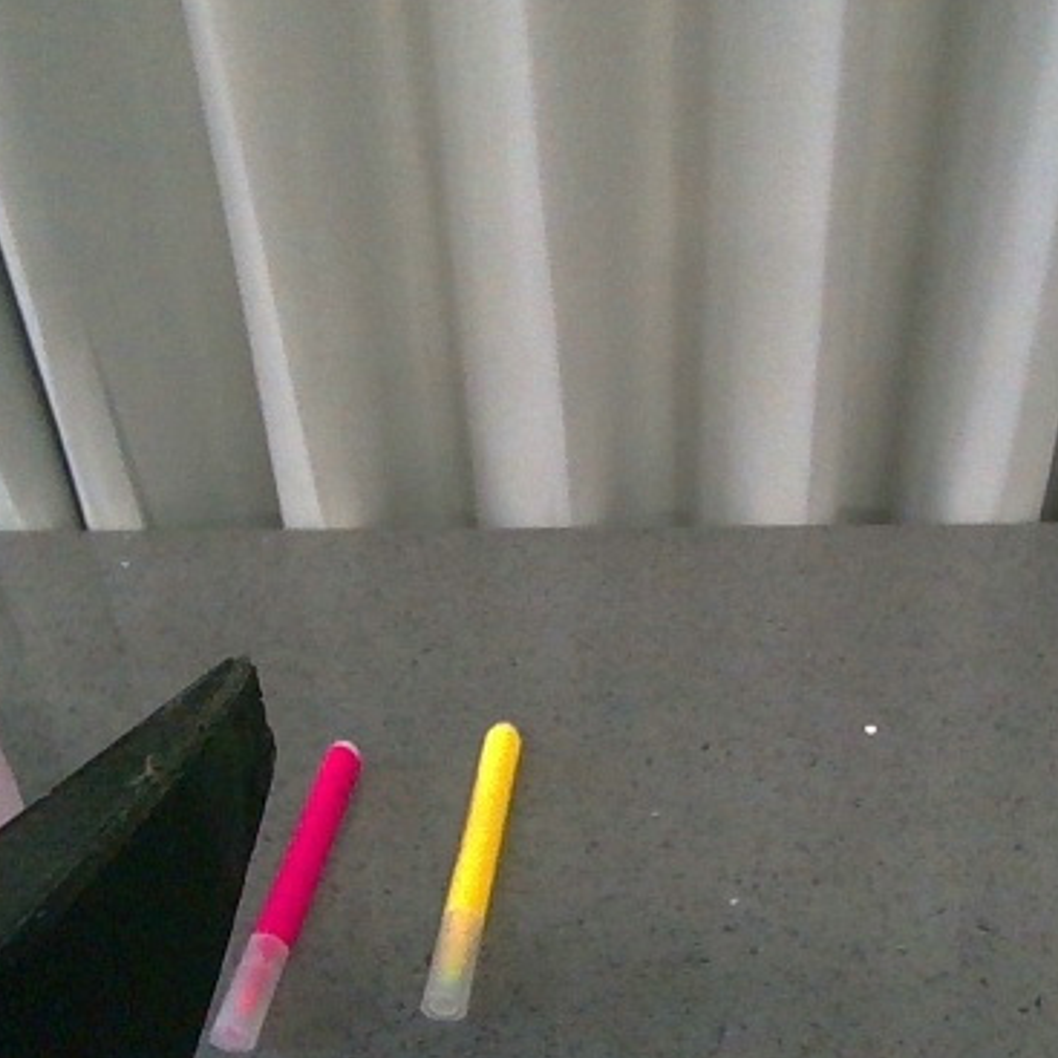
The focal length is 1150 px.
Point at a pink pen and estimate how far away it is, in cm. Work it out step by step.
Pixel: (289, 900)
Edges: (227, 1050), (350, 745)
Size in the image = √((350 − 227)² + (1050 − 745)²) = 329 px
True size ≈ 12.8 cm
Depth = focal length × true size / size in the image = 1150 × 12.8 / 329 = 44.7 cm
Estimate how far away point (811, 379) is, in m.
0.61
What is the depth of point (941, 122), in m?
0.60
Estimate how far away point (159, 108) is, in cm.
59.3
